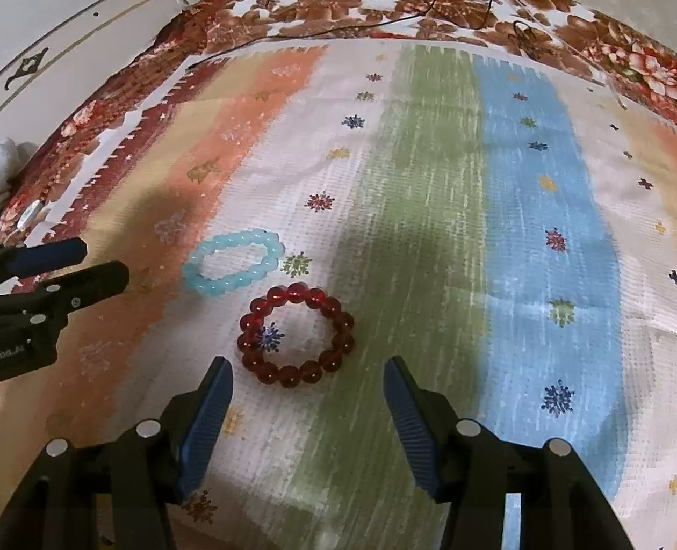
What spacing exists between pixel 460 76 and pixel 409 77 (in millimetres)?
70

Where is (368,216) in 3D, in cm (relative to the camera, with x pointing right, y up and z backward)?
(2.3, 4.4, -24.7)

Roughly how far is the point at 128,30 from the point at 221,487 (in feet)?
3.503

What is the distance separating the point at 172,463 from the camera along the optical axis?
0.062m

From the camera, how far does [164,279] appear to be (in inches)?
9.36

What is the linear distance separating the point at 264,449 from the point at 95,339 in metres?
0.168

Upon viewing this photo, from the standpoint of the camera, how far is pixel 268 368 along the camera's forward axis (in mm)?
189

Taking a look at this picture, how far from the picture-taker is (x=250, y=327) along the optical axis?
208 mm

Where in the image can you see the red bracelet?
(297, 341)

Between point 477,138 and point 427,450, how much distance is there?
0.976 ft

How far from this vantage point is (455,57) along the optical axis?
1.252 ft

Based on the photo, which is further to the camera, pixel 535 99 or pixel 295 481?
pixel 535 99

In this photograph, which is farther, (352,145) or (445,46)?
(445,46)

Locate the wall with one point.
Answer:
(42,17)

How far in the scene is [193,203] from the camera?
10.99 inches

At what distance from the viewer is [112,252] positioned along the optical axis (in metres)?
0.263

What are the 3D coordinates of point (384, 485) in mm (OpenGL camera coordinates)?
(27, -112, -150)

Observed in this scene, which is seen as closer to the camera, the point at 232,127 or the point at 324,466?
the point at 324,466

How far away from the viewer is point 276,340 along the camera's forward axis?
20.2 centimetres
